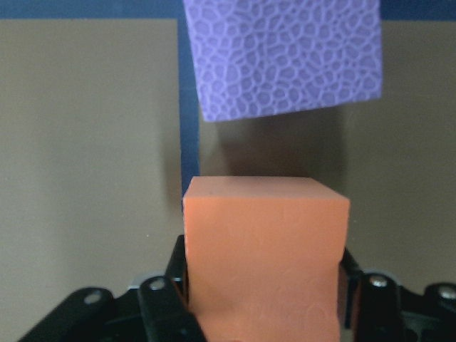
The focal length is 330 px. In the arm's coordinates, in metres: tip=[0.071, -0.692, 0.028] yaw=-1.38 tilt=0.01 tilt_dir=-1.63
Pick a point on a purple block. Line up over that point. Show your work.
Purple block: at (271, 57)
Spot straight below the gripper: (257, 250)
Error right in the image ≈ 0.002 m
Error up in the image ≈ 0.083 m
Image right, in the arm's axes = (cos(yaw), sin(yaw)) = (cos(-1.38), sin(-1.38)) = (0.190, -0.982)
Image up, in the arm's axes = (-sin(yaw), cos(yaw)) = (0.982, 0.190)
Move = error right × image right + error up × image up = 0.002 × (0.190, -0.982) + 0.083 × (0.982, 0.190) = (0.082, 0.014) m
New position = tip + move = (0.071, -0.692) + (0.082, 0.014) = (0.153, -0.678) m
Distance to move = √(0.082² + 0.014²) = 0.083 m
Lined up already (within 0.02 m)? 0.083 ≥ 0.02, so no
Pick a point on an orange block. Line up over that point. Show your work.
Orange block: at (265, 236)
Spot straight below the gripper: (257, 250)
Error right in the image ≈ 0.001 m
Error up in the image ≈ 0.020 m
Image right, in the arm's axes = (cos(yaw), sin(yaw)) = (cos(-1.38), sin(-1.38)) = (0.190, -0.982)
Image up, in the arm's axes = (-sin(yaw), cos(yaw)) = (0.982, 0.190)
Move = error right × image right + error up × image up = 0.001 × (0.190, -0.982) + 0.020 × (0.982, 0.190) = (0.020, 0.003) m
New position = tip + move = (0.071, -0.692) + (0.020, 0.003) = (0.091, -0.689) m
Distance to move = √(0.020² + 0.003²) = 0.02022 m
Lined up already (within 0.02 m)? 0.02022 ≥ 0.02, so no
